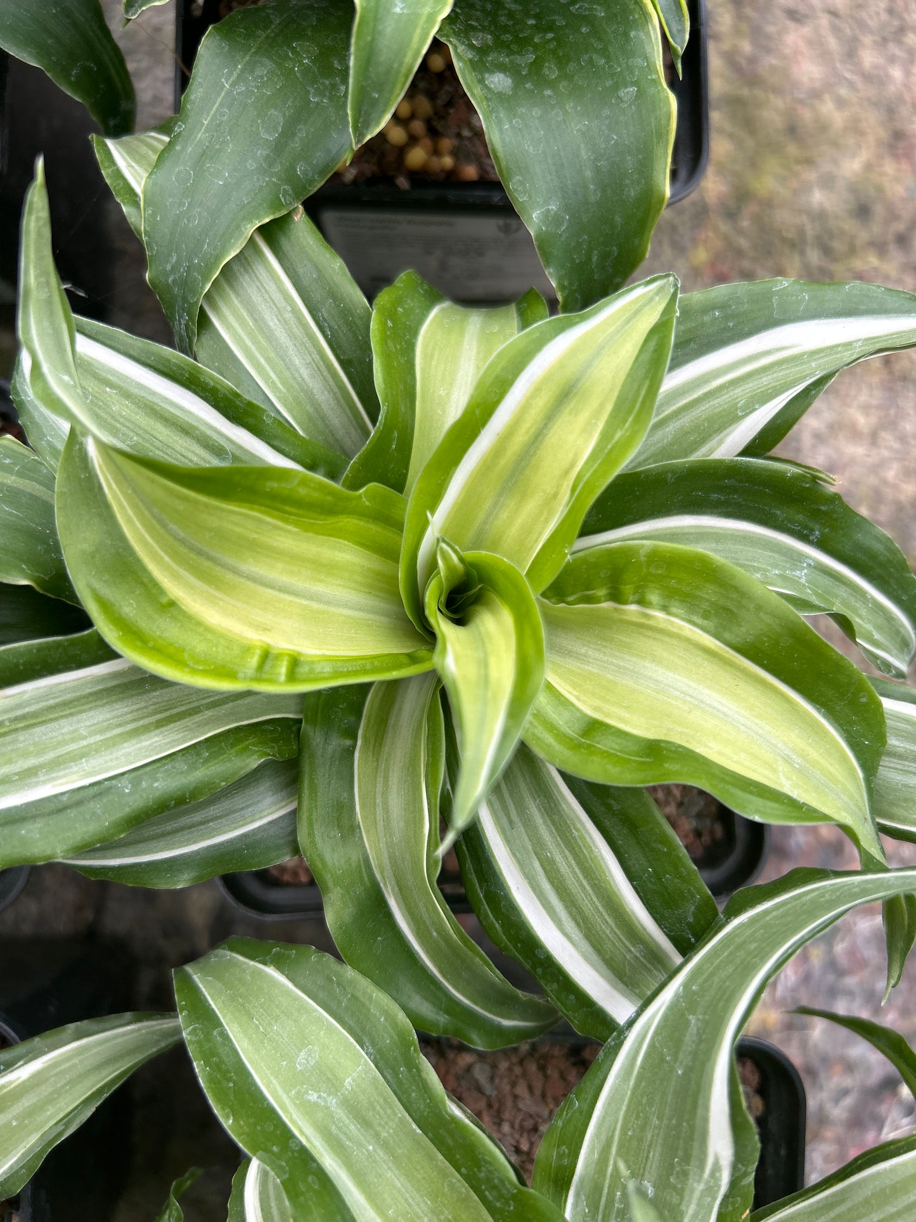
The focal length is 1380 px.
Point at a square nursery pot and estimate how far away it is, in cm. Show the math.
Pixel: (568, 1057)
Edges: (436, 1072), (802, 1123)
Span in pixels = √((802 - 436)² + (1123 - 1072)²) = 370 px
Real span ≈ 9.2 cm
Distance = focal length · real span / span in pixels = 1380 · 9.2 / 370 = 34.3 cm
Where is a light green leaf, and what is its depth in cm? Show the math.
Pixel: (237, 569)
Edges: (58, 519), (424, 639)
Span in pixels = √((424 - 58)² + (639 - 519)²) = 385 px
Real span ≈ 6.4 cm
Distance = focal length · real span / span in pixels = 1380 · 6.4 / 385 = 22.9 cm
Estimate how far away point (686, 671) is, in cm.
24.3
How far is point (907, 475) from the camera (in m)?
0.408
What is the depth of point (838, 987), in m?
0.388
